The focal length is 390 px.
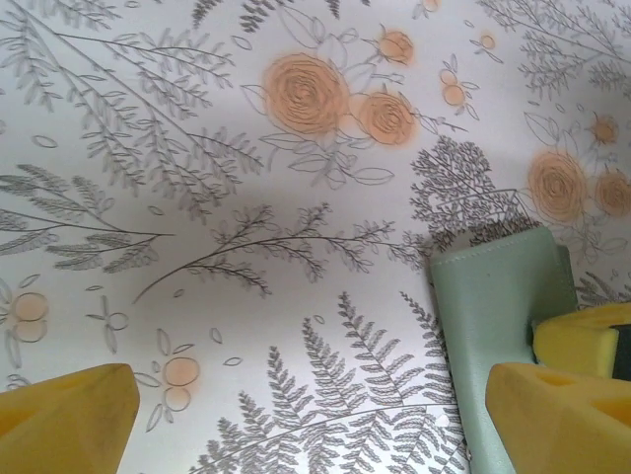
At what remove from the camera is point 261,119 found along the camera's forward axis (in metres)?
0.17

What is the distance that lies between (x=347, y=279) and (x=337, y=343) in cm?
2.7

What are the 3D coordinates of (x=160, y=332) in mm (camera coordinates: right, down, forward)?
(-61, 36, 147)

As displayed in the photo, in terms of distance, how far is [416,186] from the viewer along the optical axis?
18.6cm

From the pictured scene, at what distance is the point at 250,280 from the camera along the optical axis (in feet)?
0.52

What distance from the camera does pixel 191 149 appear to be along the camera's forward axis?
15.9 centimetres

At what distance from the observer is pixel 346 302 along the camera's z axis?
169mm

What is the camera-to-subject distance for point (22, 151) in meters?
0.14

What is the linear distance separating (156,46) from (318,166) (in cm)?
8.5

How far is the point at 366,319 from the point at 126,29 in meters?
0.16

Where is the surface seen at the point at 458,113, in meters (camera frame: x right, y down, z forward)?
(0.073, -0.065, 0.199)

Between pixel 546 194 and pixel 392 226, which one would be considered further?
pixel 546 194

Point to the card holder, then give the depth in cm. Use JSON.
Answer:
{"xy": [498, 316], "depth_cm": 17.6}

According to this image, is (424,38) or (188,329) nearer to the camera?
(188,329)

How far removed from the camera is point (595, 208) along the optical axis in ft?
0.71

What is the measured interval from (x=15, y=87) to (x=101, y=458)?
14.0 centimetres

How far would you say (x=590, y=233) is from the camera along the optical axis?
0.699ft

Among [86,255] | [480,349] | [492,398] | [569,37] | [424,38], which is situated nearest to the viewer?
[492,398]
